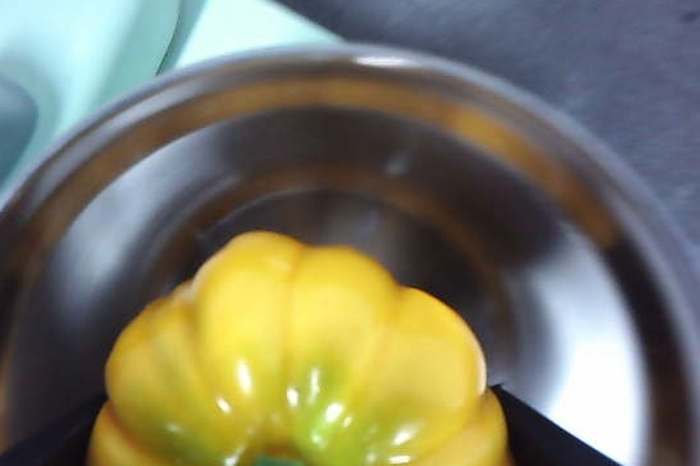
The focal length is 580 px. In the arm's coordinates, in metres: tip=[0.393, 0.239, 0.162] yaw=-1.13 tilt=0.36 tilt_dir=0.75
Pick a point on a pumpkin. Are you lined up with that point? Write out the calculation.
Pumpkin: pixel (300, 442)
Spot straight below the gripper: (301, 410)
Gap right in the image ≈ 0.003 m
Gap up in the image ≈ 0.004 m
Image right, in the arm's axes = (cos(yaw), sin(yaw)) = (cos(-1.13), sin(-1.13)) = (0.427, -0.904)
Image up, in the arm's axes = (-sin(yaw), cos(yaw)) = (0.904, 0.427)
Move = gap right × image right + gap up × image up = 0.003 × (0.427, -0.904) + 0.004 × (0.904, 0.427) = (0.005, -0.001) m
Goal = tip + move = (0.393, 0.239) + (0.005, -0.001) = (0.398, 0.238) m
Distance to move = √(0.005² + (-0.001)²) = 0.005 m
Lined up (within 0.02 m)? 0.005 < 0.02, so yes
